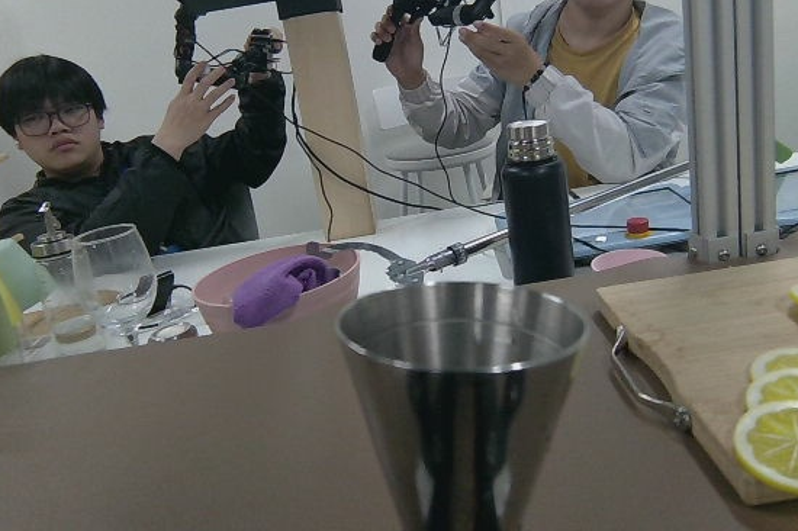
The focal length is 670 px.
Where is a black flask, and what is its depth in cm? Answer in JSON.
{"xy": [533, 170], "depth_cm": 72.4}
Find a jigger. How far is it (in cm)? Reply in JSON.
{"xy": [466, 337], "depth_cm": 15.8}
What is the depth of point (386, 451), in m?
0.14
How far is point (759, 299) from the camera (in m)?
0.48
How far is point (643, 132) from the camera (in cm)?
123.6
